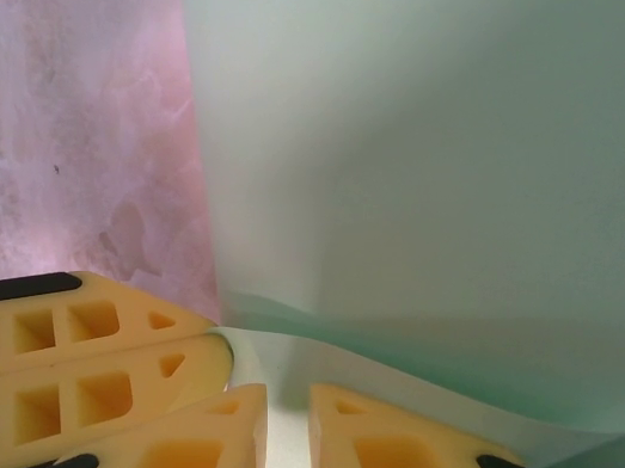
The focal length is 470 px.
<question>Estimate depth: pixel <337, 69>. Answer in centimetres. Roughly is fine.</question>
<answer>8cm</answer>
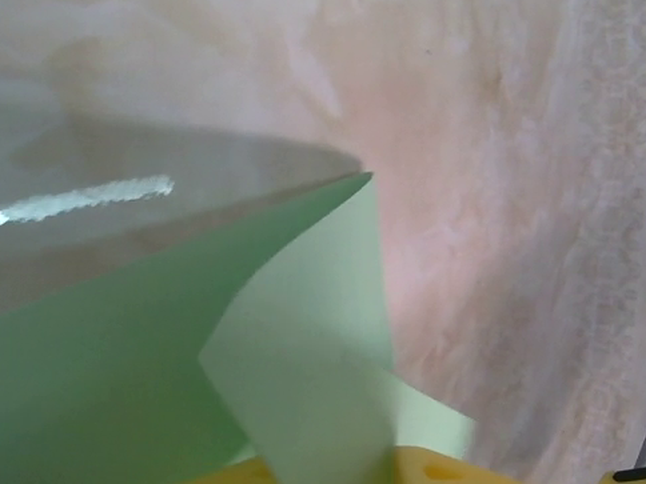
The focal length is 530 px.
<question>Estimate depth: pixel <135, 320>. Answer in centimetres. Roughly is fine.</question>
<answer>8cm</answer>
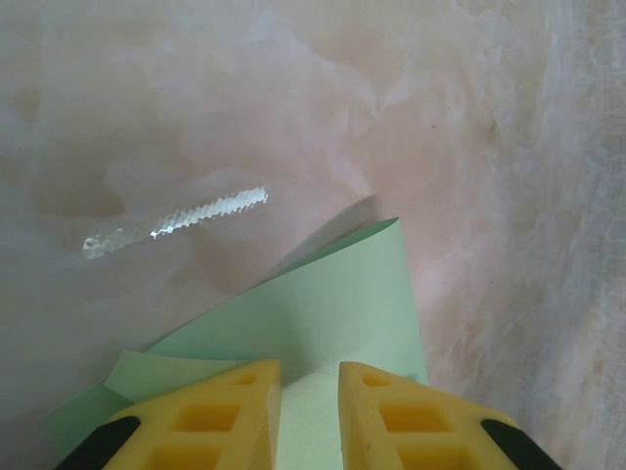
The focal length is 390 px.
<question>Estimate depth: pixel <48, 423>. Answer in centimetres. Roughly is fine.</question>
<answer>7cm</answer>
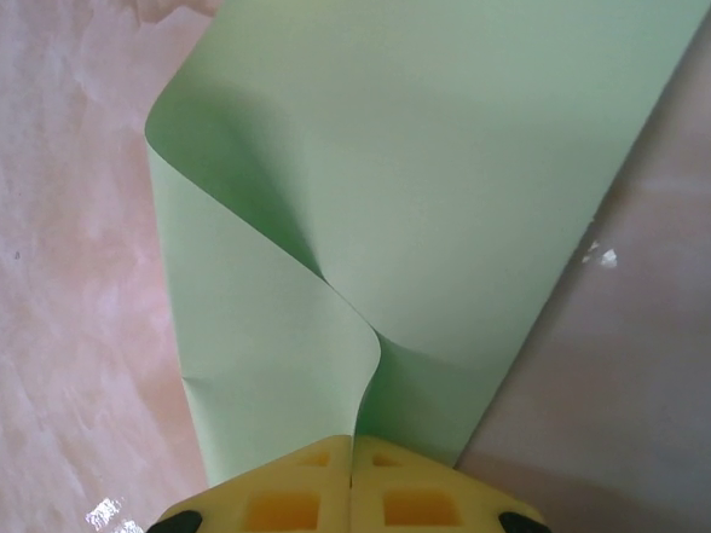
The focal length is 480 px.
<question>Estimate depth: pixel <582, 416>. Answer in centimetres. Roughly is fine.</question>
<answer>7cm</answer>
